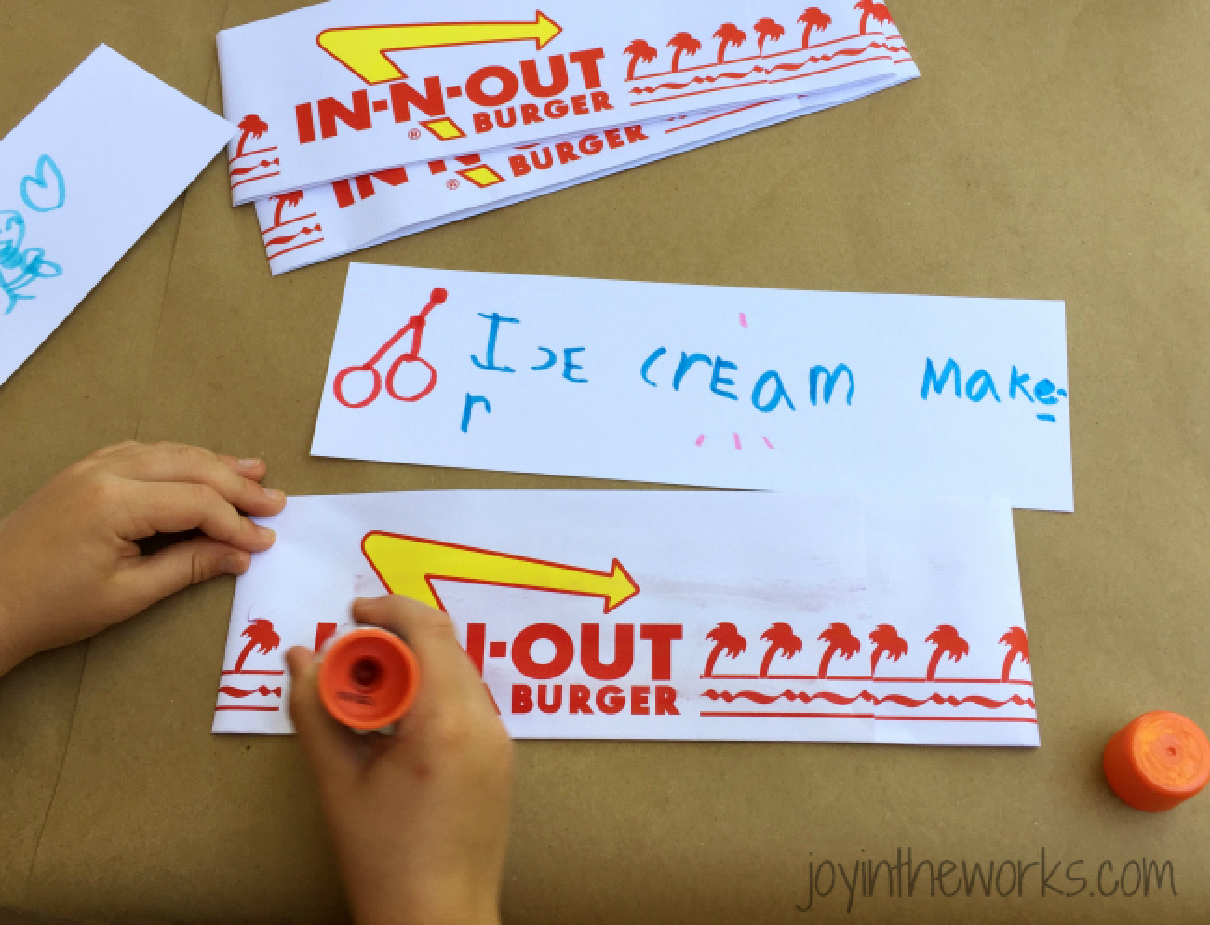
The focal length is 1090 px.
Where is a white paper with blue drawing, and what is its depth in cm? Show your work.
Position in the image: (704, 388)
Edge pixels: (330, 365), (1067, 404)
Size in the image = sqrt((1067 - 330)^2 + (404 - 365)^2) = 738 px
Real size: about 28.6 cm
Depth = focal length * real size / size in the image = 1090 * 28.6 / 738 = 42.2 cm
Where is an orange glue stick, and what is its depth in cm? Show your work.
Position in the image: (369, 680)
Edge pixels: (352, 728), (384, 630)
Size in the image = sqrt((384 - 352)^2 + (728 - 630)^2) = 103 px
Real size: about 3.1 cm
Depth = focal length * real size / size in the image = 1090 * 3.1 / 103 = 32.8 cm
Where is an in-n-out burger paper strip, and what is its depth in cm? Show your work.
Position in the image: (667, 615)
Edge pixels: (237, 587), (1024, 631)
Size in the image = sqrt((1024 - 237)^2 + (631 - 587)^2) = 788 px
Real size: about 28.8 cm
Depth = focal length * real size / size in the image = 1090 * 28.8 / 788 = 39.8 cm
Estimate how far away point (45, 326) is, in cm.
42.9
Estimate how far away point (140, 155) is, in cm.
44.9
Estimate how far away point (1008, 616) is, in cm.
39.7
